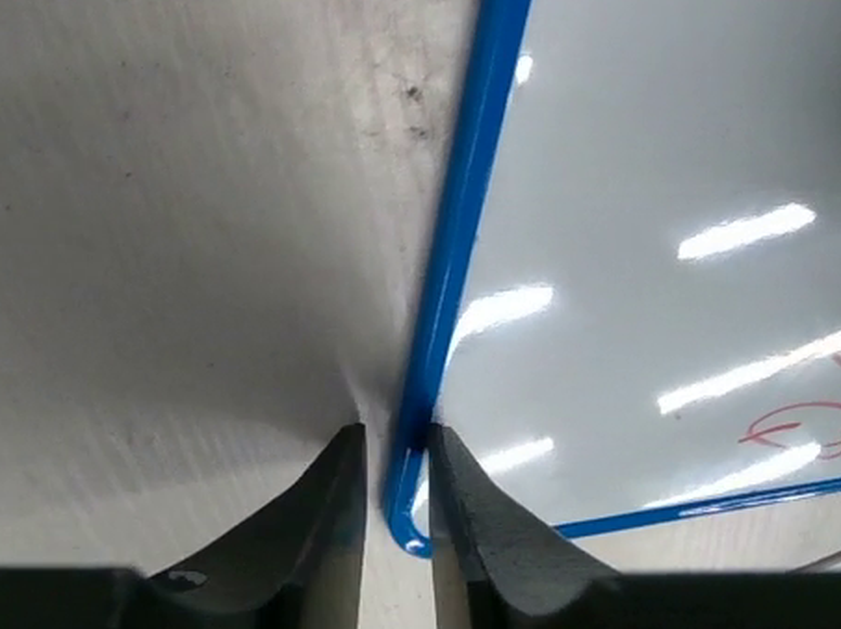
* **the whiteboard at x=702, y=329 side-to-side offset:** Right: 7 cm.
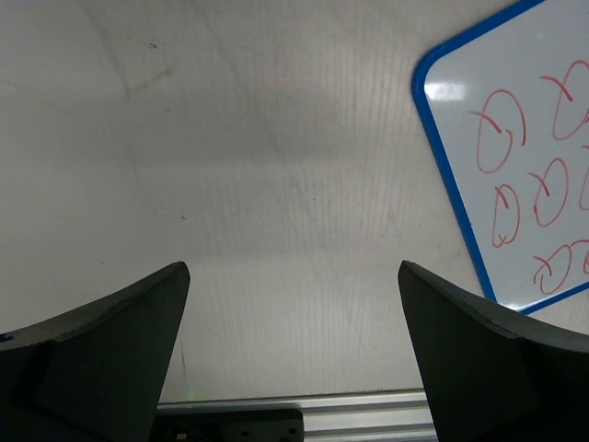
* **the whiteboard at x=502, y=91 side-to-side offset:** Right: 13 cm.
